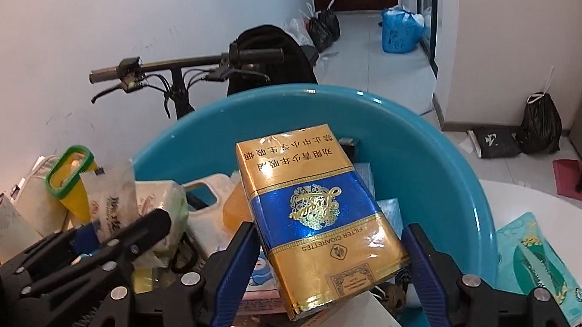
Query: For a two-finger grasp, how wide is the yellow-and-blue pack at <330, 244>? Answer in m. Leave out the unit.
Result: 0.047
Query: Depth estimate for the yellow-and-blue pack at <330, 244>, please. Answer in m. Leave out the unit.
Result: 0.093
